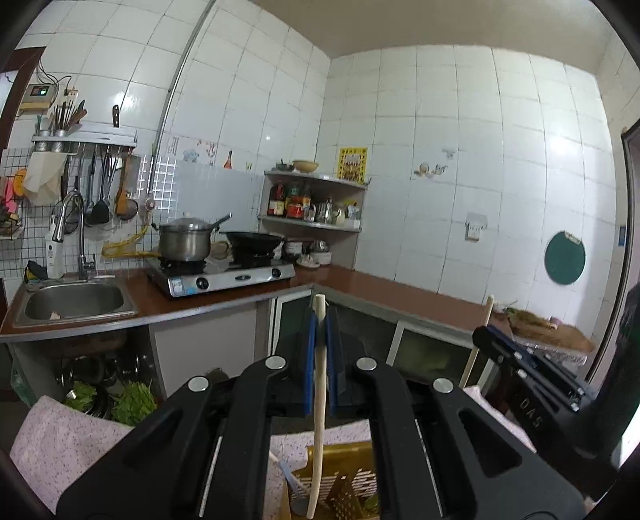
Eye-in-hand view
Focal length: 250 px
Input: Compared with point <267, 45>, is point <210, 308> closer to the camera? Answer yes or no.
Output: Yes
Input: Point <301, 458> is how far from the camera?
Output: Roughly 12.2 inches
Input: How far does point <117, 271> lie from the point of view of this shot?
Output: Roughly 36.6 inches
